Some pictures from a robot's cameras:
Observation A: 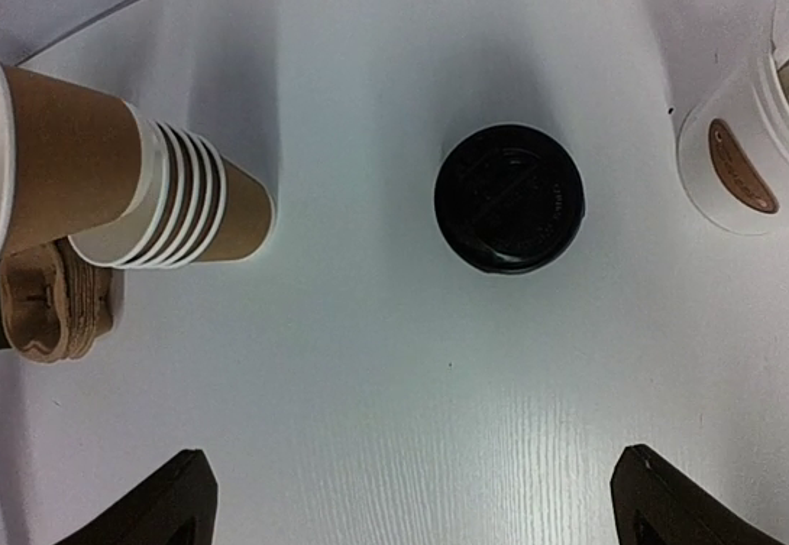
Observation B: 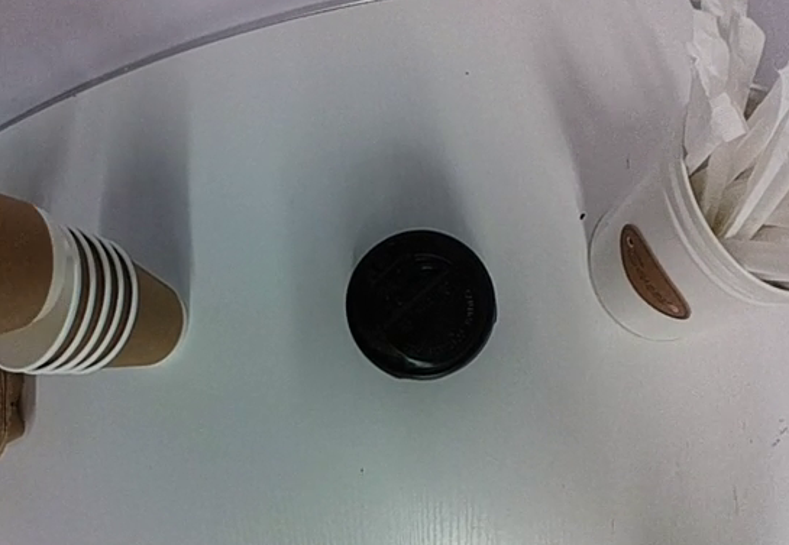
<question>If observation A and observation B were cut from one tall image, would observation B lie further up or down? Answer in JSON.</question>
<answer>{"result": "up"}</answer>
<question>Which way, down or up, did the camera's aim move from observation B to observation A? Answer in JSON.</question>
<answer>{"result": "down"}</answer>
